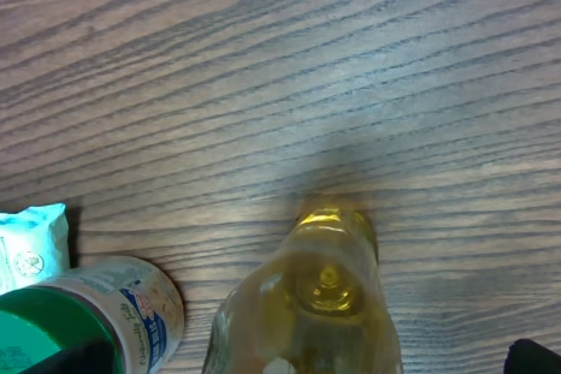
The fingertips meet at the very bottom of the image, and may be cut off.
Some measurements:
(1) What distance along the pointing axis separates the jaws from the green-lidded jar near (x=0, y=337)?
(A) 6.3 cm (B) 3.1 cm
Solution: (B) 3.1 cm
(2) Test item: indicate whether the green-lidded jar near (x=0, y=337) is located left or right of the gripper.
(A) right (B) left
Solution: (B) left
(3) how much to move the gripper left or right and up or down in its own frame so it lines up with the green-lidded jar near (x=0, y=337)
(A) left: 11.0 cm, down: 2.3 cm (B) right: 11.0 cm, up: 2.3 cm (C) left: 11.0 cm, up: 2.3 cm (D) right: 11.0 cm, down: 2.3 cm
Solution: (A) left: 11.0 cm, down: 2.3 cm
